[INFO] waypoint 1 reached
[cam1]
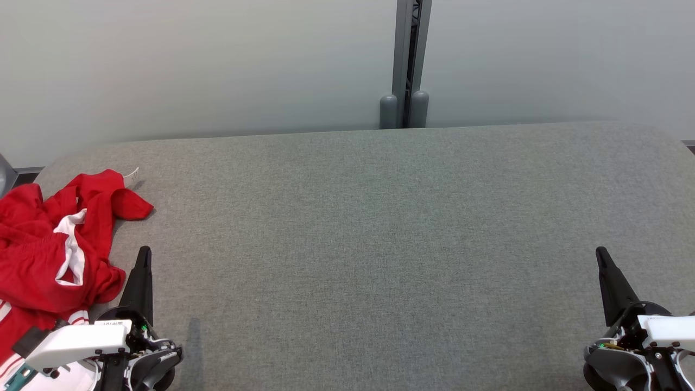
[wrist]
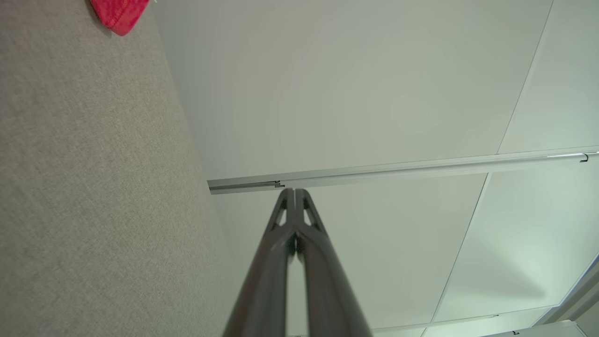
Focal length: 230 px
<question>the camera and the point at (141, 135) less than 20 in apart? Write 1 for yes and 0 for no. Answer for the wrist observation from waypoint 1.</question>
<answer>1</answer>
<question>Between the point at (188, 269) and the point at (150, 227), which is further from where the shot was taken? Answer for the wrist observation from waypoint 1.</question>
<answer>That would be the point at (188, 269).</answer>
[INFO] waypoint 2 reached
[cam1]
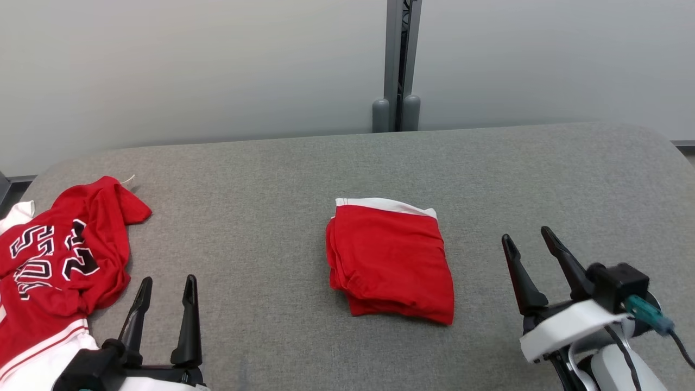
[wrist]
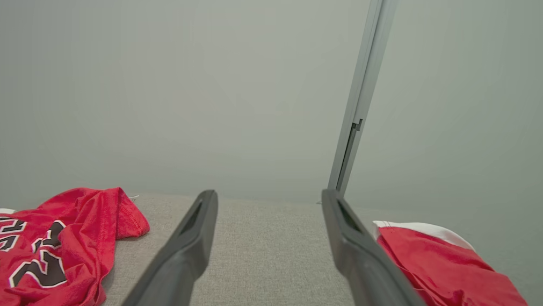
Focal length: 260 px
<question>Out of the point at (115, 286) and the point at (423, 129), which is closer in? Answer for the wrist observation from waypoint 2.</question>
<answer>The point at (115, 286), it seems.</answer>
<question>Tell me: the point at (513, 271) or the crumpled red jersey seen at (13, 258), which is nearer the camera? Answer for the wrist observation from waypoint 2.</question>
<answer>Going with the crumpled red jersey seen at (13, 258).</answer>
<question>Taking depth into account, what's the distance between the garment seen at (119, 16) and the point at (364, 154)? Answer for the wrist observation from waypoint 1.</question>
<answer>I get 26 in.</answer>
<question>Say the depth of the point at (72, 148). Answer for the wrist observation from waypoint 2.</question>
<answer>I'd say 27 in.</answer>
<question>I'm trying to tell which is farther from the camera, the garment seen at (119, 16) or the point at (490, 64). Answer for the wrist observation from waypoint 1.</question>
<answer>The point at (490, 64), by depth.</answer>
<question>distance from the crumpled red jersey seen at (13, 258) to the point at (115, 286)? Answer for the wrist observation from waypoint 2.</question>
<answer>My estimate is 4 in.</answer>
